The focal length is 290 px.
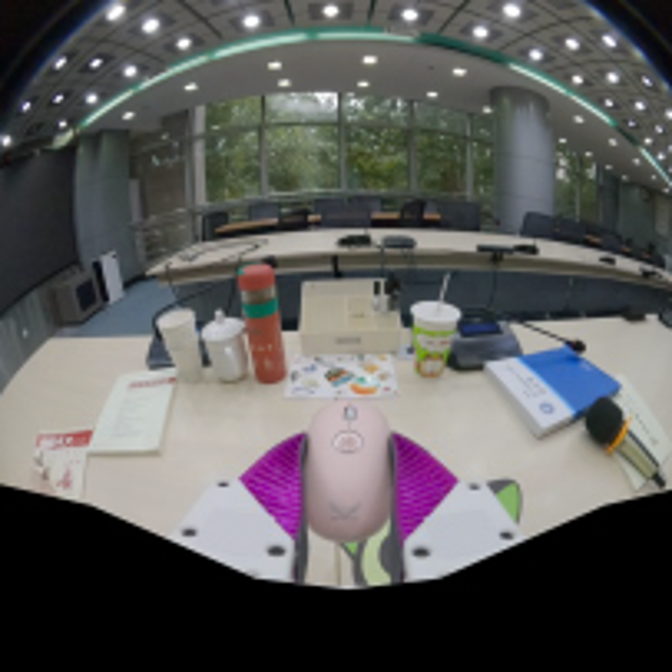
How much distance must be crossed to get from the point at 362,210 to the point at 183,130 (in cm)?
406.3

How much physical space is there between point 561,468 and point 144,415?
2.350 feet

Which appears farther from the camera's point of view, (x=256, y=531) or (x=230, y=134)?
(x=230, y=134)

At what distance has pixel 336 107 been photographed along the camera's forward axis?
387.7 cm

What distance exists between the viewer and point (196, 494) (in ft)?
1.05

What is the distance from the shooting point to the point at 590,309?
218.9 cm

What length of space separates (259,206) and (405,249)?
3.27 metres

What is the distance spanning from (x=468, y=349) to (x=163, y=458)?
609 mm

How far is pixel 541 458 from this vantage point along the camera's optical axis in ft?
1.08

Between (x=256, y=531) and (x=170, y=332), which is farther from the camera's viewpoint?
(x=170, y=332)

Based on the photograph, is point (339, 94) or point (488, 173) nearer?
point (339, 94)

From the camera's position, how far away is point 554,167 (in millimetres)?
2551

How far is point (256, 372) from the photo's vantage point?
544 mm

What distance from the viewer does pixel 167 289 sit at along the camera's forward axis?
3.66m

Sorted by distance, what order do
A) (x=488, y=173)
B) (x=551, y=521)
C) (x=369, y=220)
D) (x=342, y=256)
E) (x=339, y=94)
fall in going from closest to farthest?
(x=551, y=521), (x=342, y=256), (x=369, y=220), (x=339, y=94), (x=488, y=173)

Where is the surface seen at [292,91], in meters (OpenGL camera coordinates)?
(-0.747, 3.894, -3.318)

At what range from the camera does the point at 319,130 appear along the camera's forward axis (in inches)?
162.14

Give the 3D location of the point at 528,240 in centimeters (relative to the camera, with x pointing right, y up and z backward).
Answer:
(174.2, 86.6, -210.5)

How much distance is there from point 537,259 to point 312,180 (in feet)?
13.62

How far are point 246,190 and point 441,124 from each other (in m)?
3.86

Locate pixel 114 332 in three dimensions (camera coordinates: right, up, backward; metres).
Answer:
(-2.433, 0.012, -2.459)

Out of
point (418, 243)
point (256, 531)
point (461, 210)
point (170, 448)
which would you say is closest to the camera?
point (256, 531)

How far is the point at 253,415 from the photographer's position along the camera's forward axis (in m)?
0.47
